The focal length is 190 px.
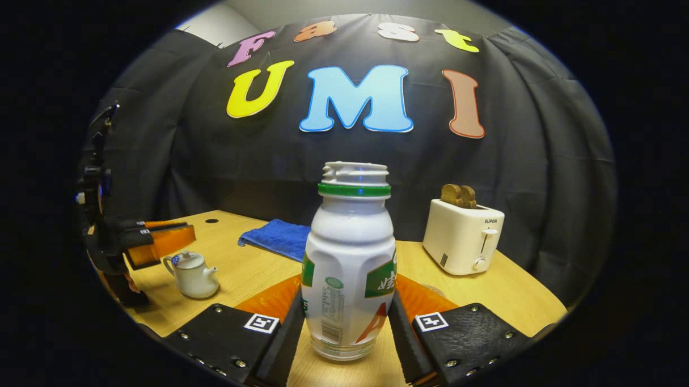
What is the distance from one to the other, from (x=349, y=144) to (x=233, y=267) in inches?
18.47

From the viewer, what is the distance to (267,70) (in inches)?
20.88

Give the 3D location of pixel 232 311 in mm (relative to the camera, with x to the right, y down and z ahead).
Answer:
(-58, 69, 60)

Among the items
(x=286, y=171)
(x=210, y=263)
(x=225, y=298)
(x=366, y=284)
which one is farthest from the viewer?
(x=286, y=171)

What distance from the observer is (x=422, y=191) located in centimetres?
49.6

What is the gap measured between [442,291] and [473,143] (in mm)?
493

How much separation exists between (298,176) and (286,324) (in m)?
0.522

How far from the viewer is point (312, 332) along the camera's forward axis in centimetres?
9.3

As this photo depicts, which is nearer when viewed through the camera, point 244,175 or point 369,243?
point 369,243

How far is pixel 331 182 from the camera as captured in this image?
0.280ft

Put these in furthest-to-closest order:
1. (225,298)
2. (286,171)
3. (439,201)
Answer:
(286,171) → (439,201) → (225,298)

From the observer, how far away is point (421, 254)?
42.2 cm

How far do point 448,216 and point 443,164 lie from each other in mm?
226

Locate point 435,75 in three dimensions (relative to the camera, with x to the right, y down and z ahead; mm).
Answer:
(313, -463, 436)

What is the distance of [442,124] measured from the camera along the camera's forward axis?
458mm

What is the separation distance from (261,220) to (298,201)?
0.205 metres

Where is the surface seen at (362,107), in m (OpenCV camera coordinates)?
(0.054, -0.292, 0.486)

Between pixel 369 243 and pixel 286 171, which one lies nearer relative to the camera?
pixel 369 243

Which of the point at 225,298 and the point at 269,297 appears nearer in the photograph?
the point at 269,297

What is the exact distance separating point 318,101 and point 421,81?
0.349 m

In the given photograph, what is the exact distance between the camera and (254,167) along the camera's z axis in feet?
1.920

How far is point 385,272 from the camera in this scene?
8.1cm

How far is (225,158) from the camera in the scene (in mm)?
607
